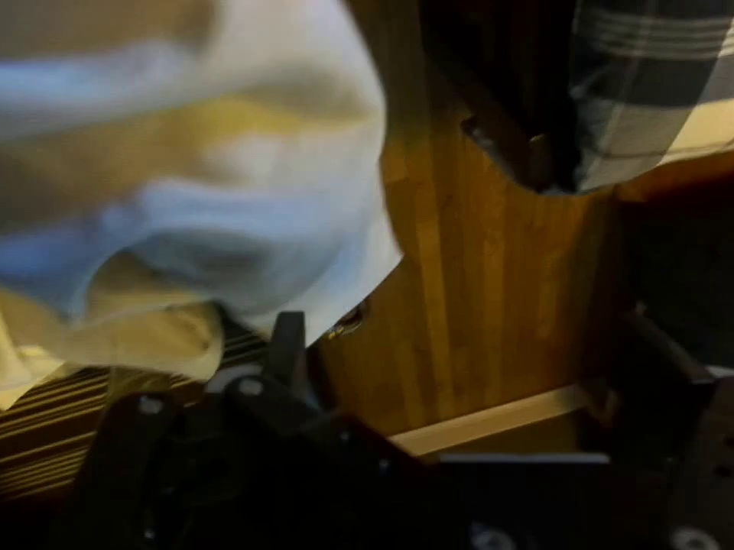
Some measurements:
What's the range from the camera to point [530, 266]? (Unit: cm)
181.0 cm

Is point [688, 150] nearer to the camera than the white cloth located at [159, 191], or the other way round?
the white cloth located at [159, 191]

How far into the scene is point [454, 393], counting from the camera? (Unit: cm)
224.0 cm

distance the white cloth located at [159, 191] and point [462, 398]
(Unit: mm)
2242 mm

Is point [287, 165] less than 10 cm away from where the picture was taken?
no

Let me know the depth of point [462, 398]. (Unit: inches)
89.9 in

